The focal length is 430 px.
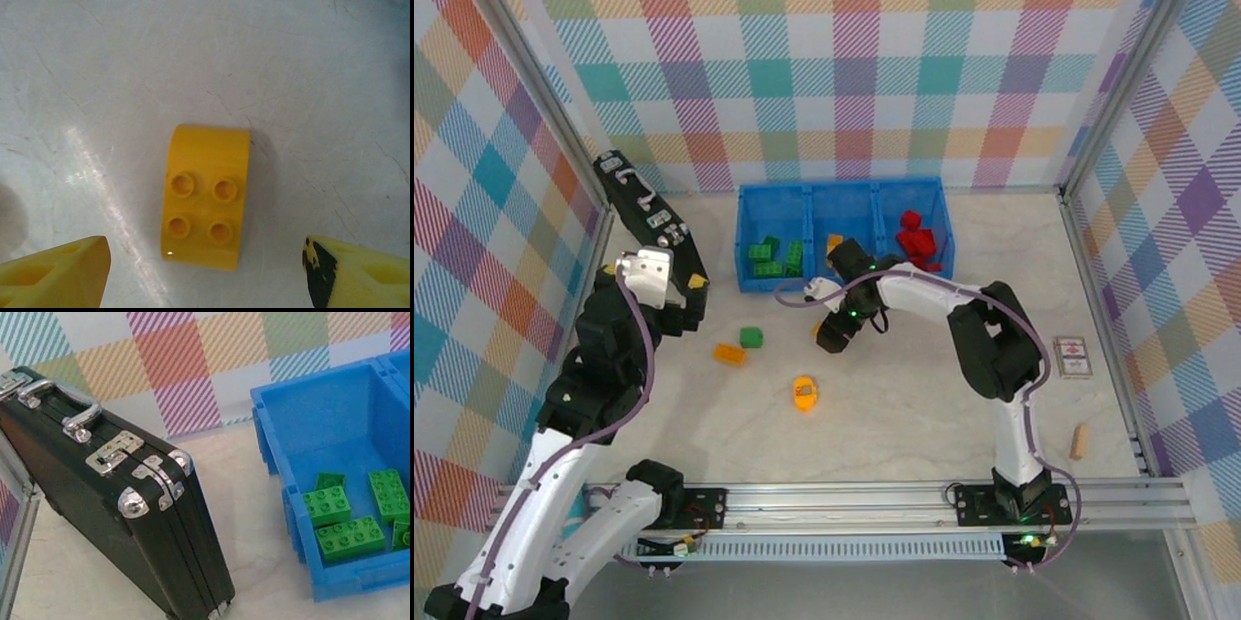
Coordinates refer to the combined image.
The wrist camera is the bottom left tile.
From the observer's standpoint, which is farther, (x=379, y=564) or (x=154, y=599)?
(x=154, y=599)

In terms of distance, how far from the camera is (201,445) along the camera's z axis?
2.123 feet

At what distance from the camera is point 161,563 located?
1.102ft

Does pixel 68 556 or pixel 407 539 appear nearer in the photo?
pixel 407 539

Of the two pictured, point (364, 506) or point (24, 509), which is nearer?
point (364, 506)

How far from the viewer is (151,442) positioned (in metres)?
0.325

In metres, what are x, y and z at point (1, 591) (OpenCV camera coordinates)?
(-0.268, 0.165, 0.561)

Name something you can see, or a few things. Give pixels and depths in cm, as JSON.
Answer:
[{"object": "tray wall", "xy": [393, 569], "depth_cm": 38.8}, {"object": "black case", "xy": [112, 497], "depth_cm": 30.0}]

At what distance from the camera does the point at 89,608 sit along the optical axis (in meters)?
0.486

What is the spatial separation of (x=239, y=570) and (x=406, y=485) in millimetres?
207

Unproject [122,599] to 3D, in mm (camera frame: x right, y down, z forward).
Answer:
(-92, 149, 486)

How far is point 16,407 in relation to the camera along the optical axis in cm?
41.1

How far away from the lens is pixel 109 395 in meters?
0.641

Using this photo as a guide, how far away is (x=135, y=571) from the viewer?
0.412 m

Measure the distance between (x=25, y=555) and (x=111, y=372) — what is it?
28.2cm

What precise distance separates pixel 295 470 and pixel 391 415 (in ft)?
0.441

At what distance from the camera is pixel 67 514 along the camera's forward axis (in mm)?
529

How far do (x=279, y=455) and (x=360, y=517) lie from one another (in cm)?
13.3
